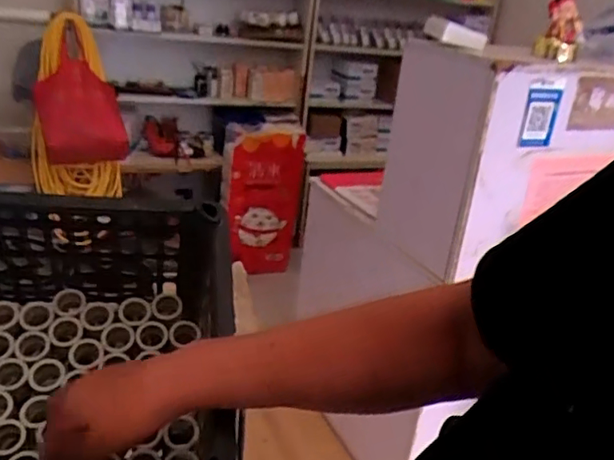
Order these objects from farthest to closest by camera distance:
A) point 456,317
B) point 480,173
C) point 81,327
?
1. point 480,173
2. point 81,327
3. point 456,317

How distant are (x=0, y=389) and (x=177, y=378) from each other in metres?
0.236

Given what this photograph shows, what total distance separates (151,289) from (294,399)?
29.0cm

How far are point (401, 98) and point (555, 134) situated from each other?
285mm

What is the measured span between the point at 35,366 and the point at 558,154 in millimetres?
909

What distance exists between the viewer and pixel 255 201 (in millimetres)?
2803

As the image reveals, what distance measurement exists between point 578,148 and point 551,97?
0.141 m

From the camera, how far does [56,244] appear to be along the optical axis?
0.554 metres

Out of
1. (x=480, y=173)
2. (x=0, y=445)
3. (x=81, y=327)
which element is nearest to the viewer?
(x=0, y=445)

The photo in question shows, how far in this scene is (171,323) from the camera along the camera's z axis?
0.600m

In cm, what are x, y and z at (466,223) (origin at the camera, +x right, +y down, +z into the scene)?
(27.4, -1.2, 100.9)

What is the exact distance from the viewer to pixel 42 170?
8.417 feet

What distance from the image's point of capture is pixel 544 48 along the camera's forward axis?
1050mm

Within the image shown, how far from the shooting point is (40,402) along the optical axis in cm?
54.1

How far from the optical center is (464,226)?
1.016 m

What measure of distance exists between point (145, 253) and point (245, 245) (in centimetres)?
236.5

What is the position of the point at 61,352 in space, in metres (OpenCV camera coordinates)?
(-0.246, 0.123, 0.588)

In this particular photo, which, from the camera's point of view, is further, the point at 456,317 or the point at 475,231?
the point at 475,231

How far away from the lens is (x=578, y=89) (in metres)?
1.014

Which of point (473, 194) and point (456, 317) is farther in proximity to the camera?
point (473, 194)

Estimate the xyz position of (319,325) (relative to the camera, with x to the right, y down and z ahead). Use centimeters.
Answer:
(0.8, 6.5, 39.7)

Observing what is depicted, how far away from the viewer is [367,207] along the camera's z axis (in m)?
1.516

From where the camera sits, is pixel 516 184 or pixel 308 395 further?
pixel 516 184
